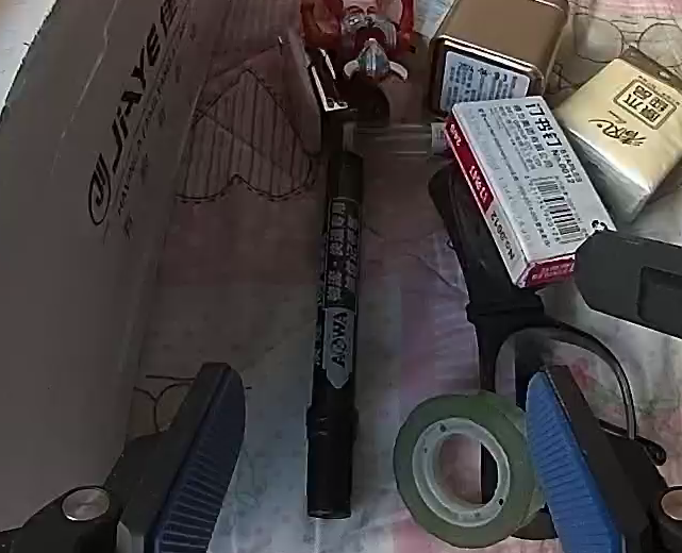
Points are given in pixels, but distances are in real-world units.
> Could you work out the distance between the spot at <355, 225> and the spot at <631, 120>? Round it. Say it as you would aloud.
twelve centimetres
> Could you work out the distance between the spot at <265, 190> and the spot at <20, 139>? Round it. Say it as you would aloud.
fourteen centimetres
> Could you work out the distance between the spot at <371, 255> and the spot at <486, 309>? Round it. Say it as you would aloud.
five centimetres
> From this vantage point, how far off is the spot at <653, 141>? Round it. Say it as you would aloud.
twenty-four centimetres
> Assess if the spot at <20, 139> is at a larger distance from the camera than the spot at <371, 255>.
no
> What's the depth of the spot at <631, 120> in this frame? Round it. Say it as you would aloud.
twenty-four centimetres
